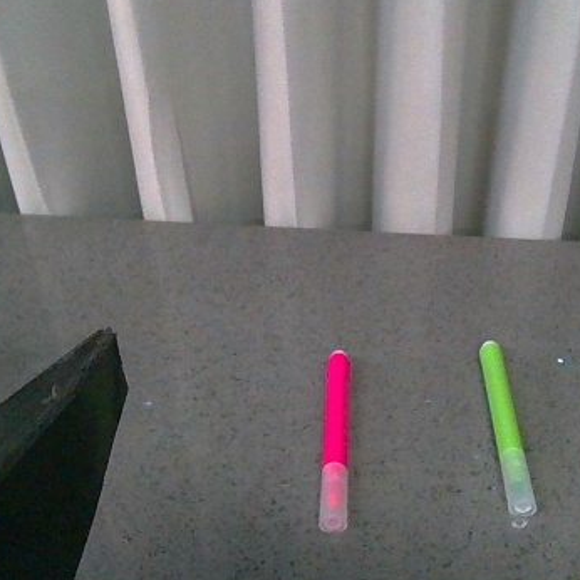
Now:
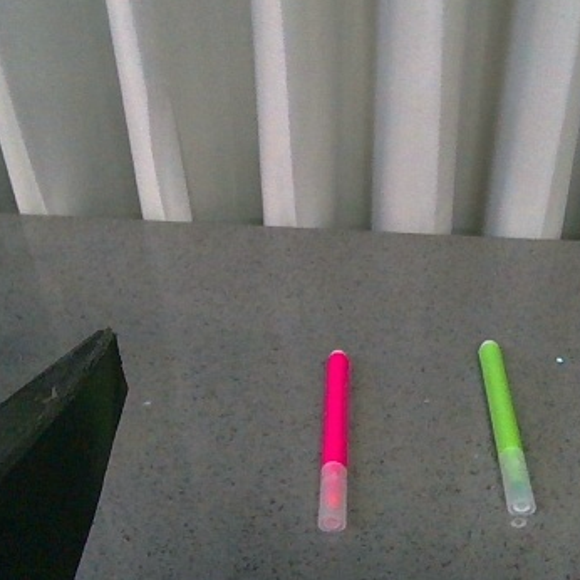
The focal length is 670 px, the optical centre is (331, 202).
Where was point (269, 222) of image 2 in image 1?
[269, 222]
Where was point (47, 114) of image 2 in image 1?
[48, 114]
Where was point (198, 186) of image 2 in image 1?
[199, 186]
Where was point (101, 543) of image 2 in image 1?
[102, 544]
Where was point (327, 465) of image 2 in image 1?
[328, 465]
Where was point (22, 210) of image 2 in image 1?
[23, 210]
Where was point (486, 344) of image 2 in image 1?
[487, 345]
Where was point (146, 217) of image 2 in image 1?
[147, 217]
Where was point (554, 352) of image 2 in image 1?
[554, 353]
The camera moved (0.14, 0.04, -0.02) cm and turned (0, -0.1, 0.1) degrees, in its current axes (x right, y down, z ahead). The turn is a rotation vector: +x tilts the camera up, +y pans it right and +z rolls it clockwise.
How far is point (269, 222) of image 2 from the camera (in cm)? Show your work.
Match in image 1: (269, 222)
Lens distortion: small
Without the rotation = (269, 222) rotated by (0, 0.1, -0.1) degrees = (270, 222)
Parallax in x = 270 - 269 = 1 px, too small to triangulate
Depth by eye ~ 66.5 cm
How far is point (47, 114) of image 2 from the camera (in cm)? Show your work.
Match in image 1: (48, 114)
Lens distortion: small
Without the rotation = (48, 114) rotated by (0, 0.1, -0.1) degrees = (49, 115)
Parallax in x = 49 - 47 = 2 px, too small to triangulate
Depth by eye ~ 63.4 cm
